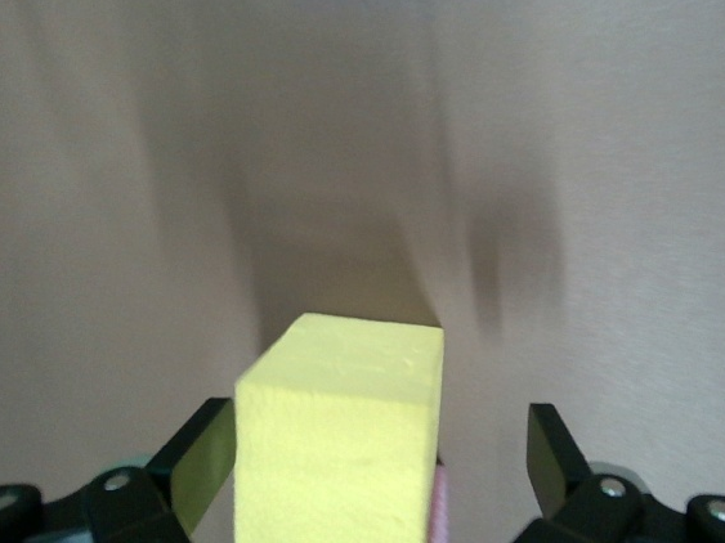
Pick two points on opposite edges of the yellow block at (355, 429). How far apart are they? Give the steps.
Actual span ≈ 5.9 cm
Edge pixels: (236, 427), (436, 431)
Apparent span = √((436 - 236)² + (431 - 427)²) = 200 px
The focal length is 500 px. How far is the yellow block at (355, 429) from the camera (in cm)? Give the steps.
Distance = focal length · actual span / apparent span = 500 · 5.9 / 200 = 14.8 cm
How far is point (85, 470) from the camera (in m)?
0.243
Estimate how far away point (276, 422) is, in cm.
14.6
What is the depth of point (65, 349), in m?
0.233
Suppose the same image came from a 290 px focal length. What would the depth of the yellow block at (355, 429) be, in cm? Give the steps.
Distance = focal length · actual span / apparent span = 290 · 5.9 / 200 = 8.6 cm
